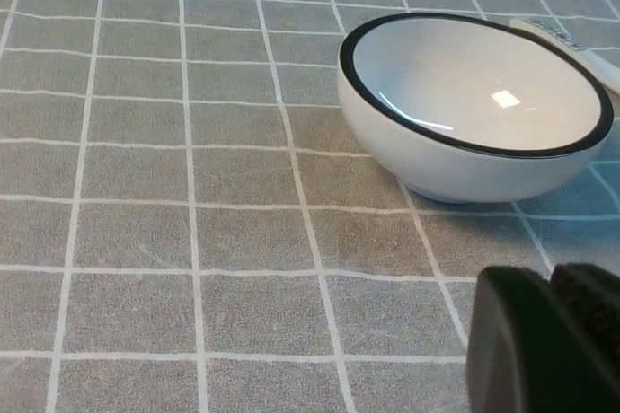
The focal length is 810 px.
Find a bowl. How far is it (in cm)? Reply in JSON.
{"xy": [479, 113], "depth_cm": 37.2}
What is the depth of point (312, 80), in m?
0.425
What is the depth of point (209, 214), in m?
0.332
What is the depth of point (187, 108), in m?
0.391
